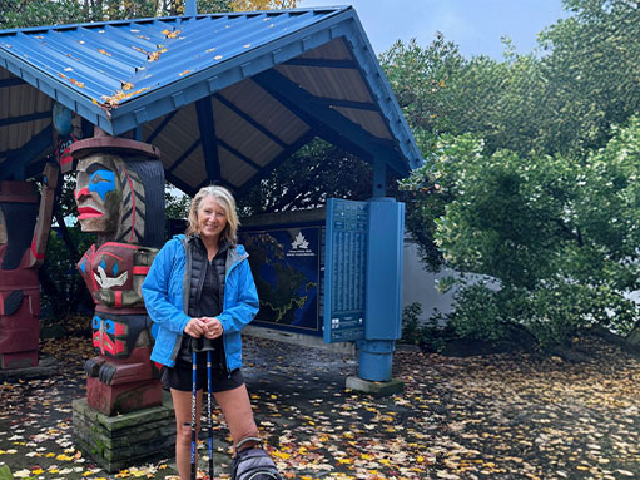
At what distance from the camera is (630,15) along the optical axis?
10.2 meters

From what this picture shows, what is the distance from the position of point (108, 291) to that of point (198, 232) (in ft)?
4.03

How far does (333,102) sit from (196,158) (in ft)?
9.85

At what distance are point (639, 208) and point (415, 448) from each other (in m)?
4.67

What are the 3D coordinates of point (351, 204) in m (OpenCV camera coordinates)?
(0.32, -0.39, 6.41)

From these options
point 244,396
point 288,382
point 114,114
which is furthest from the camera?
point 288,382

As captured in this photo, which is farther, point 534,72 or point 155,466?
point 534,72

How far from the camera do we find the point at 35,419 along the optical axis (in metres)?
4.96

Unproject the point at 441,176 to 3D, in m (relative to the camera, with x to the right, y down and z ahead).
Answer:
(1.65, -0.90, 8.30)

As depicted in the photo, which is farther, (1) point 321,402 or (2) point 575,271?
(2) point 575,271

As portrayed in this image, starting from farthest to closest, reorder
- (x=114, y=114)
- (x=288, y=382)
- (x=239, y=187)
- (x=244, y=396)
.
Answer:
(x=239, y=187), (x=288, y=382), (x=114, y=114), (x=244, y=396)

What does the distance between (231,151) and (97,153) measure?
14.2 feet

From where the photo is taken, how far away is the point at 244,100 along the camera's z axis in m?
7.31

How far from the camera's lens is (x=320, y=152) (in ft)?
34.9

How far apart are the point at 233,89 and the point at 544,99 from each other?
5.96 metres

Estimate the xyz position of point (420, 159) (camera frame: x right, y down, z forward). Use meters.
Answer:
(1.06, -0.89, 6.48)

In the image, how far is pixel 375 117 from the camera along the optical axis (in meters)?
6.36

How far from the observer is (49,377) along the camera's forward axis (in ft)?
21.7

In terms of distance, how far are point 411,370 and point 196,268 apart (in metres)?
5.80

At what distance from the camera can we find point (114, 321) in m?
3.98

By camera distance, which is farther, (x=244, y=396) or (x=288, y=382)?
(x=288, y=382)

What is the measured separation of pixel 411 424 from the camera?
563 centimetres

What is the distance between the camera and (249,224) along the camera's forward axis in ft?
26.8
